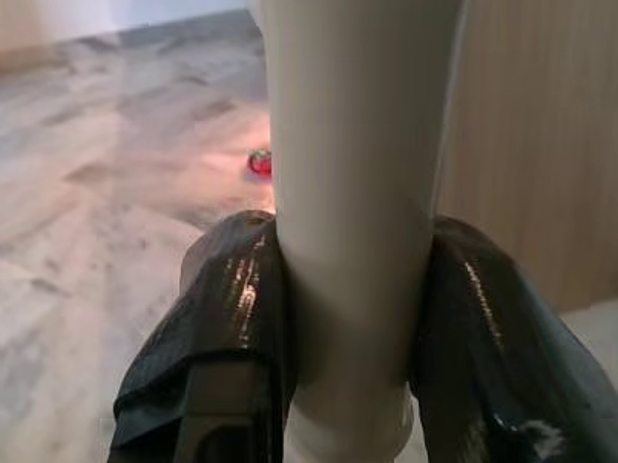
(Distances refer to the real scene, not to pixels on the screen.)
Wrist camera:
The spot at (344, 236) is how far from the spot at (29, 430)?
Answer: 43.4 inches.
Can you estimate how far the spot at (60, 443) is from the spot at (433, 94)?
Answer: 42.1 inches.
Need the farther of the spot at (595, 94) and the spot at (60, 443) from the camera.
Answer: The spot at (60, 443).
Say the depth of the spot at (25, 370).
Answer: 44.5 inches.
